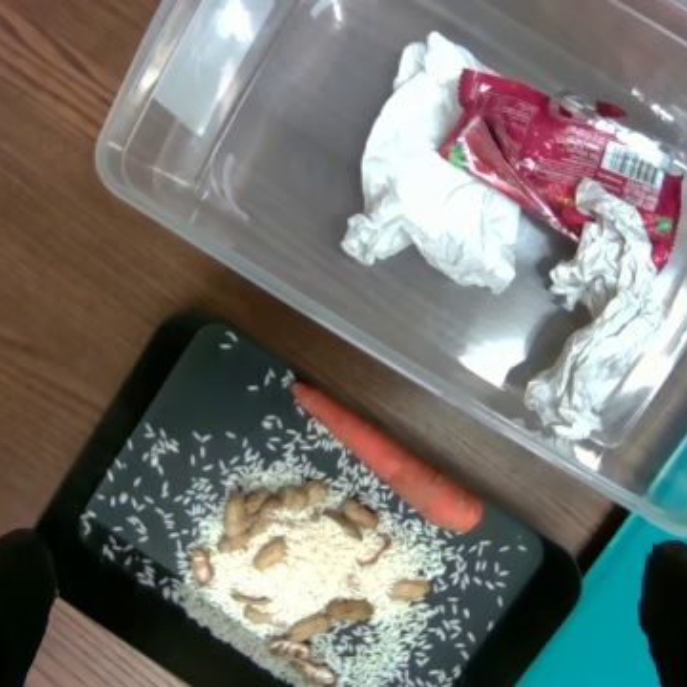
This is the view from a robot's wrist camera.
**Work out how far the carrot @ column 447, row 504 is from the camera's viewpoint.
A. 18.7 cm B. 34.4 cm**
B

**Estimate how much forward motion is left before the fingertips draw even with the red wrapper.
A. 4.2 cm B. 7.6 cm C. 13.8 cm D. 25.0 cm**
D

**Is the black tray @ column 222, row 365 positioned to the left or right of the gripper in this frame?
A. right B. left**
B

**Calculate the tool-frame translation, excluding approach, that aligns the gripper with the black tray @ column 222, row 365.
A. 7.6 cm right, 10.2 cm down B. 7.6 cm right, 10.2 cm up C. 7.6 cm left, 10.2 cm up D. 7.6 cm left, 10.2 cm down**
D

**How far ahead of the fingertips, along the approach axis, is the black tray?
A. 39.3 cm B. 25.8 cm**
B

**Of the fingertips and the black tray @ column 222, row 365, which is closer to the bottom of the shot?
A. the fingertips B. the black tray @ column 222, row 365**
A

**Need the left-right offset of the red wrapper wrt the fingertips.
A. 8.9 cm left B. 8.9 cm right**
B

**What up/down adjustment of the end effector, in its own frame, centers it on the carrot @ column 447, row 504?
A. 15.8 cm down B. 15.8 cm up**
A

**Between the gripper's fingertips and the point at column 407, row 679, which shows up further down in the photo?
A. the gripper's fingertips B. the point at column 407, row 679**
B

